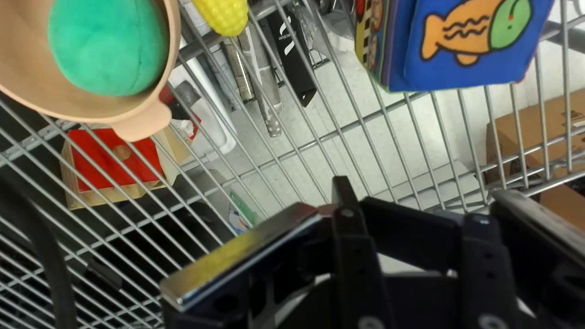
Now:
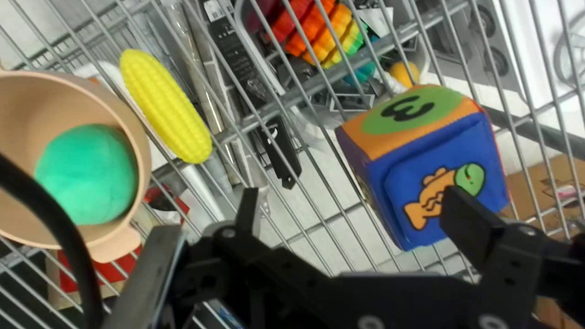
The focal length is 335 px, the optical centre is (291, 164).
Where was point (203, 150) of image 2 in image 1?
[238, 18]
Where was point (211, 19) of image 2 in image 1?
out of view
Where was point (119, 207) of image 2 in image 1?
[147, 76]
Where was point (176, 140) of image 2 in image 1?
[210, 0]
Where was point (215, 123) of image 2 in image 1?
hidden
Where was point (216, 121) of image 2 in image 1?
hidden
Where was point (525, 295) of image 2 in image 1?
on the gripper
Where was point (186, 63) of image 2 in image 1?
out of view
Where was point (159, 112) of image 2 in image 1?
out of view
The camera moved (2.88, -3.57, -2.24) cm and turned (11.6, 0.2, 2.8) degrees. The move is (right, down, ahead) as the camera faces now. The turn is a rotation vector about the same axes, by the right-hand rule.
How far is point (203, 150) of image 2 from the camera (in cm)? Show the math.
In image 1: (238, 18)
Lens distortion: small
Without the rotation = (238, 18) rotated by (-11.6, -0.2, -2.8) degrees = (235, 96)
Parallax in y = 96 - 150 = -54 px
Pixels from centre = 96 - 164 = -68 px
Depth = (focal length × move down - pixels from centre × move ahead) / parallax = (335 × (-3.57) - (-68) × (-2.24)) / (-54) = (-1195.95 - 152.32) / (-54) = -1348.27 / (-54) = 25.0 cm
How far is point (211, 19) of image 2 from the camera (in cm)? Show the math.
In image 1: out of view, so can't triangulate
Depth ≈ 65.7 cm
